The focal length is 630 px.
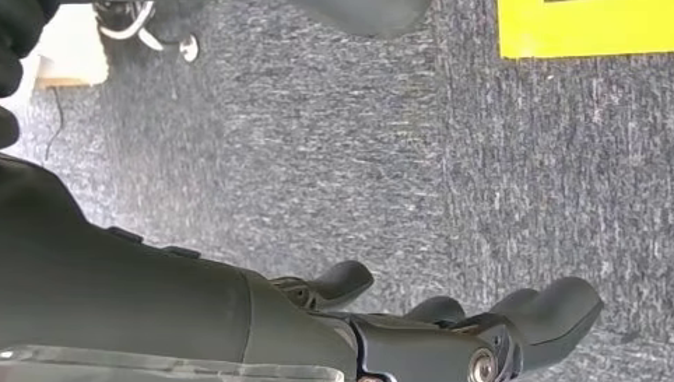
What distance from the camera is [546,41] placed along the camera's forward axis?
1.986 feet

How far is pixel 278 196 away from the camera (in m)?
0.96

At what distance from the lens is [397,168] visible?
0.78 m

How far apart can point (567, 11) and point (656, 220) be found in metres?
0.22

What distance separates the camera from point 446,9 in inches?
27.02

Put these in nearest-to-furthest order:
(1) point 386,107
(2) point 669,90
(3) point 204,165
1. (2) point 669,90
2. (1) point 386,107
3. (3) point 204,165

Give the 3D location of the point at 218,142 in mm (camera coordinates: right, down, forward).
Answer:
(-185, -80, 1044)

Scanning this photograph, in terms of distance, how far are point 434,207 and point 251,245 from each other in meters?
0.38

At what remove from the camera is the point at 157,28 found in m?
1.11

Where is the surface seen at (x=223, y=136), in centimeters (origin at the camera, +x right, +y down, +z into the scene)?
(-17.7, -8.8, 103.2)

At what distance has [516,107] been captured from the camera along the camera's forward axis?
644 mm

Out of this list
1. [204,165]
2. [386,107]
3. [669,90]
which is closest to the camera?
[669,90]

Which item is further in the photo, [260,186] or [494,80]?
[260,186]

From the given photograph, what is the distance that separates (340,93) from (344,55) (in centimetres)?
5.0

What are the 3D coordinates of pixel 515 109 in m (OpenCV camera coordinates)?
(0.190, -0.086, 0.645)

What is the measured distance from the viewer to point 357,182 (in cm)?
83.7

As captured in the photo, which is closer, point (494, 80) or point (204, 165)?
point (494, 80)

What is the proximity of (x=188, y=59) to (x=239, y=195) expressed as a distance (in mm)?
244

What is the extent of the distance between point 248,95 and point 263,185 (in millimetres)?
137

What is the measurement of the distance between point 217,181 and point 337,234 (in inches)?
11.05

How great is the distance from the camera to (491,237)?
2.300 feet

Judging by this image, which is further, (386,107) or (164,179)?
(164,179)

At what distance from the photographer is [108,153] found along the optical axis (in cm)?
134.2
